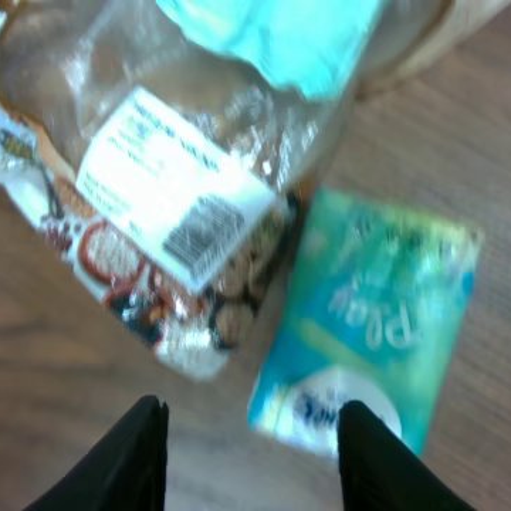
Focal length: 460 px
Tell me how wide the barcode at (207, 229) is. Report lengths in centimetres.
Approximately 1.5 centimetres.
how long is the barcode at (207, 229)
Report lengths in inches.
around 0.9 inches
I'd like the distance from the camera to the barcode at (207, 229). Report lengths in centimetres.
Its depth is about 13.3 centimetres.
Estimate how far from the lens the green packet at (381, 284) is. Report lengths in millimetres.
About 128 millimetres.
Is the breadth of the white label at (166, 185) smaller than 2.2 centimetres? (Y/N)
N.
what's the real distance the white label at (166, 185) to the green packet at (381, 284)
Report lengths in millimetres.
Best guess: 66 millimetres.
